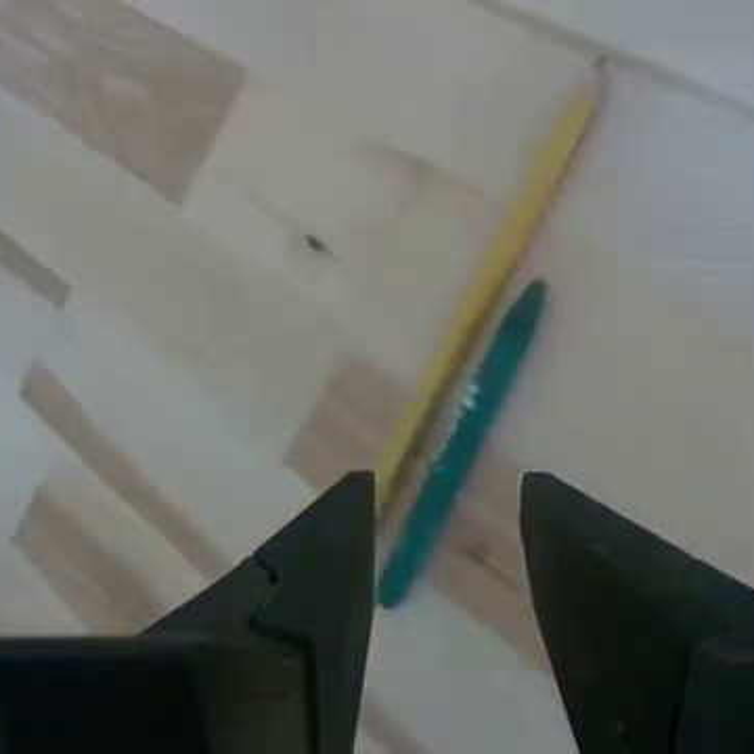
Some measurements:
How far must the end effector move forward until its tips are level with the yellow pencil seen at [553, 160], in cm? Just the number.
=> 7.9
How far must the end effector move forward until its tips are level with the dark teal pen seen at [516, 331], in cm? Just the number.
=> 6.4
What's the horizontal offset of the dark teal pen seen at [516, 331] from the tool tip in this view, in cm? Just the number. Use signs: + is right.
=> 2.1
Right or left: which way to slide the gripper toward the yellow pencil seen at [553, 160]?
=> right
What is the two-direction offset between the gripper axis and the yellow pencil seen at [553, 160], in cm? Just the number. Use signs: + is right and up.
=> (3.0, 4.8)
